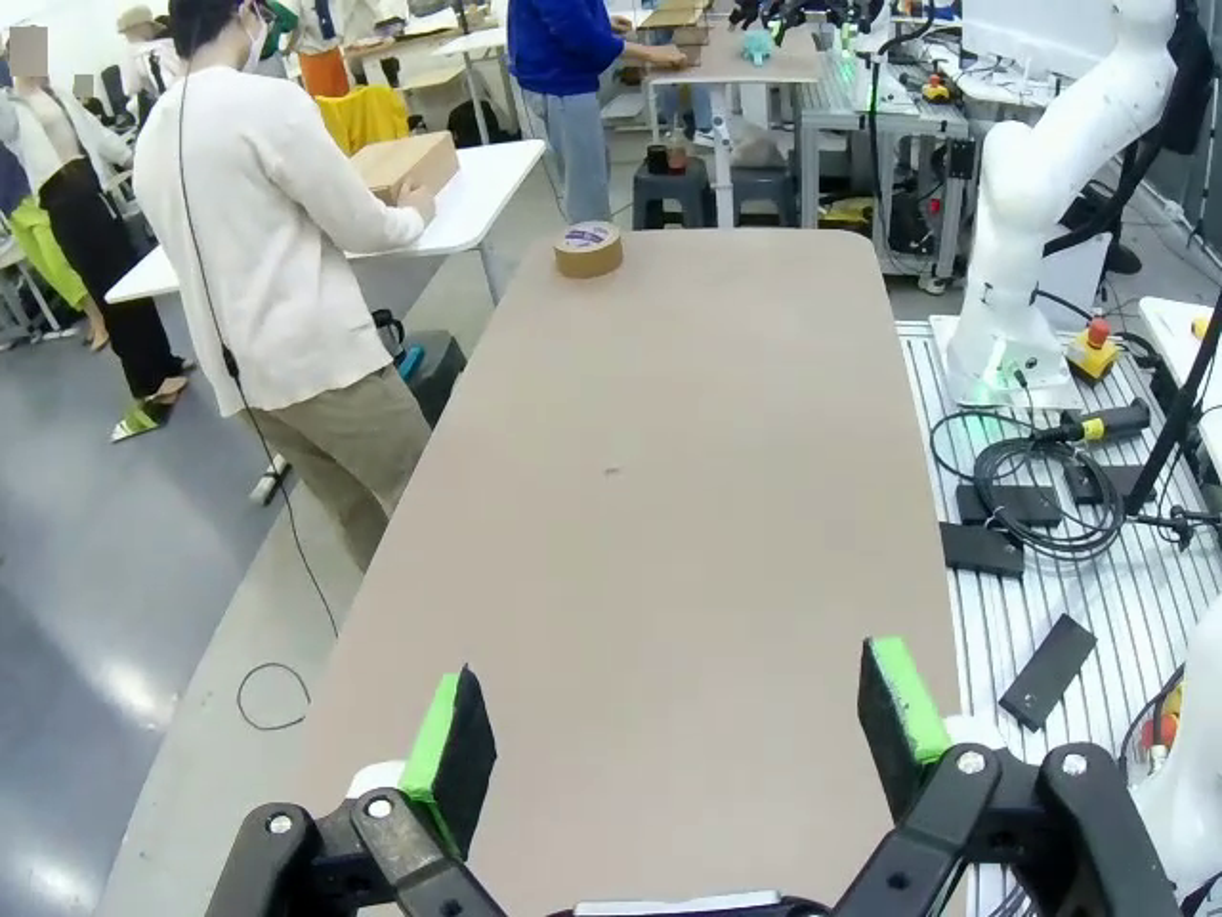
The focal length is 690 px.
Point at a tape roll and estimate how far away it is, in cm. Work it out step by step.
Location: (592, 247)
Edge pixels: (557, 255), (621, 244)
Apparent size = sqrt((621 - 557)^2 + (255 - 244)^2) = 65 px
Physical size: about 10.4 cm
Depth = focal length * physical size / apparent size = 690 * 10.4 / 65 = 110.4 cm
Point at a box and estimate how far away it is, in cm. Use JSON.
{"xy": [426, 157], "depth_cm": 139.3}
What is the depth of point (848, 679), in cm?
55.9
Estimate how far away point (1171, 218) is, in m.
2.793
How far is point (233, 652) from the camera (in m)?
1.730
